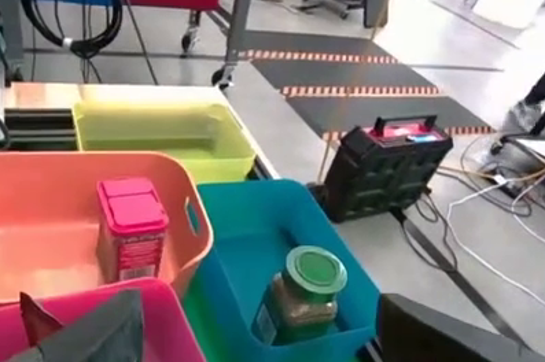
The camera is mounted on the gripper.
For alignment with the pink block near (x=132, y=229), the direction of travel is left.
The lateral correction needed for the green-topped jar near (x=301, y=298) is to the right.
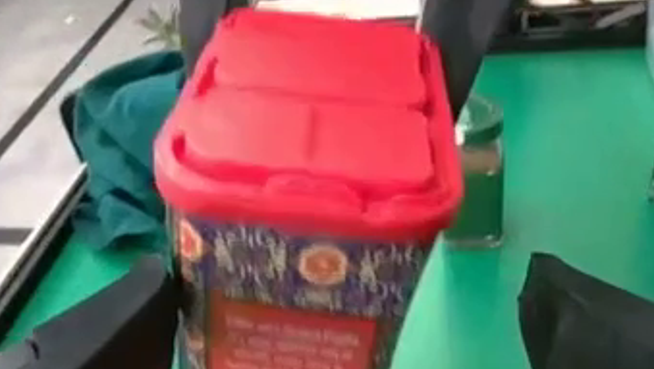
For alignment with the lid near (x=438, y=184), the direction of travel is right.
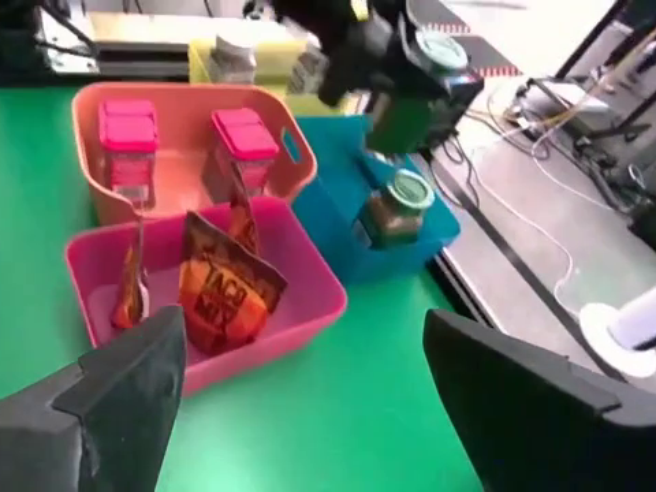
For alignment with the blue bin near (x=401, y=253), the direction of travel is right.
